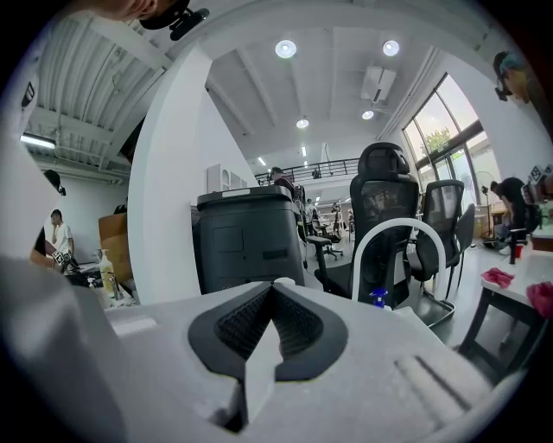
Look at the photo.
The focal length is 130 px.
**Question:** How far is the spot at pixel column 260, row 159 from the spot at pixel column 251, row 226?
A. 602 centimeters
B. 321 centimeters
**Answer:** A

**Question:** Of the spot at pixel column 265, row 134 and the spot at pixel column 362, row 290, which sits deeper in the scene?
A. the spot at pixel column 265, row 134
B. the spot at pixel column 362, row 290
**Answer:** A

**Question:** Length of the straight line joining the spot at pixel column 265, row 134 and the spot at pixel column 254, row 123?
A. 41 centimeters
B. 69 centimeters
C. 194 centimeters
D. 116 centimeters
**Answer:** B

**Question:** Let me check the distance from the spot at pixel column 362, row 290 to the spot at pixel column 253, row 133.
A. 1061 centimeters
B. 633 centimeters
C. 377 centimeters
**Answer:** B

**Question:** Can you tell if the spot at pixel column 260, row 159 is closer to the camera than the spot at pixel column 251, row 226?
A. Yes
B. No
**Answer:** B

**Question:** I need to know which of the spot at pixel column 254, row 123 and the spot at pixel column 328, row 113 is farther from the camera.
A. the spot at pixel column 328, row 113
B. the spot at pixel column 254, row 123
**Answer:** B

